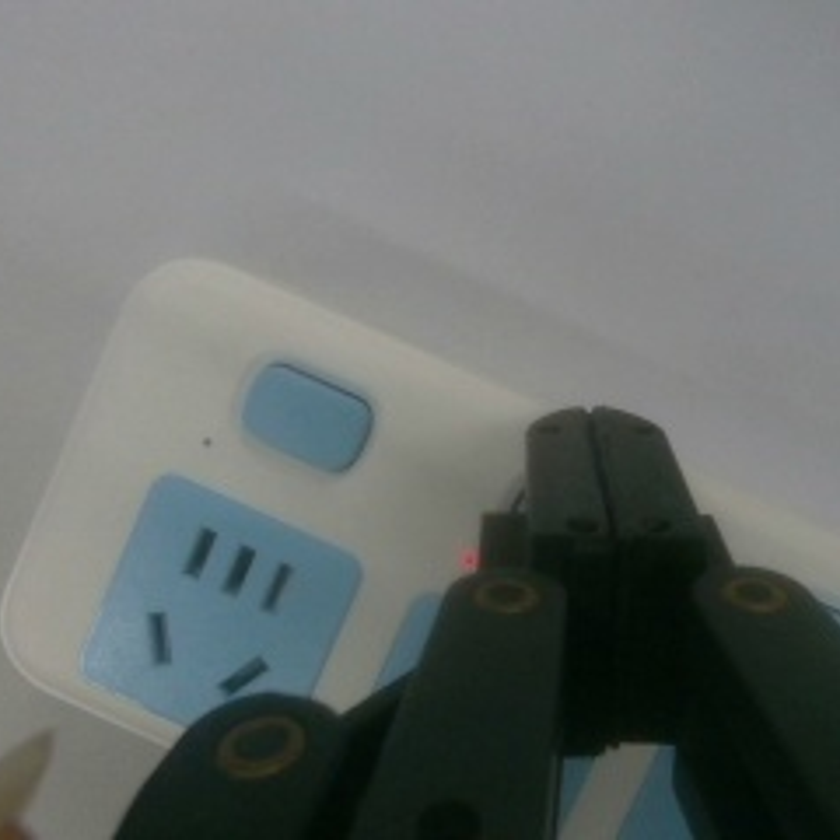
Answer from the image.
Where along the depth axis is the strip, counting from the camera (inches)? Roughly is fine. Spell it out.
=> four inches
Distance of the blue button from the lens (inches)? Roughly is fine. Spell it out.
=> four inches
Can you tell whether the blue button is broader than 1 inch?
=> no
